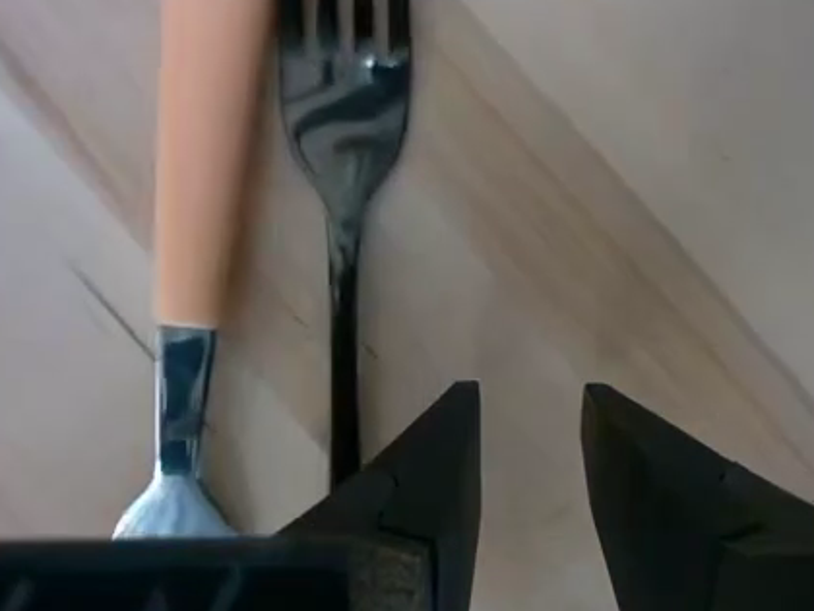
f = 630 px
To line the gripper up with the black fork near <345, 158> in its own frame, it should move 33mm left and 41mm up.
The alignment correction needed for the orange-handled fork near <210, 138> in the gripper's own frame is 54mm left and 45mm up.
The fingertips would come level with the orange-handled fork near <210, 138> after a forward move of 10mm.
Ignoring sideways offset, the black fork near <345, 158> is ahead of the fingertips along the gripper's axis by 16mm.
